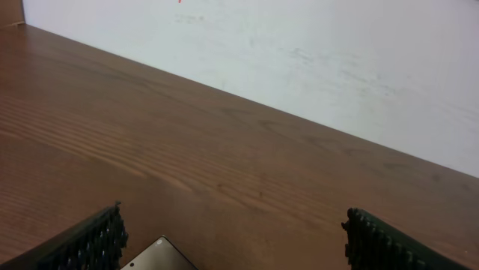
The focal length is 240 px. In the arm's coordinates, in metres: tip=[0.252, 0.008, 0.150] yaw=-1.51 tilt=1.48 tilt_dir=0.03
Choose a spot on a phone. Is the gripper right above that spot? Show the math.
Phone: pixel (162, 257)
Spot straight below the gripper: below the image
Offset right in the image ≈ -0.028 m
Offset up in the image ≈ 0.074 m
Image right, in the arm's axes = (cos(yaw), sin(yaw)) = (cos(-1.51), sin(-1.51)) = (0.061, -0.998)
Image up, in the arm's axes = (-sin(yaw), cos(yaw)) = (0.998, 0.061)
Move = offset right * image right + offset up * image up = -0.028 * (0.061, -0.998) + 0.074 * (0.998, 0.061) = (0.072, 0.032) m
Goal = tip + move = (0.252, 0.008) + (0.072, 0.032) = (0.324, 0.040) m
Length of the move = sqrt(0.072^2 + 0.032^2) = 0.079 m
Lined up (within 0.02 m)? 0.079 >= 0.02, so no
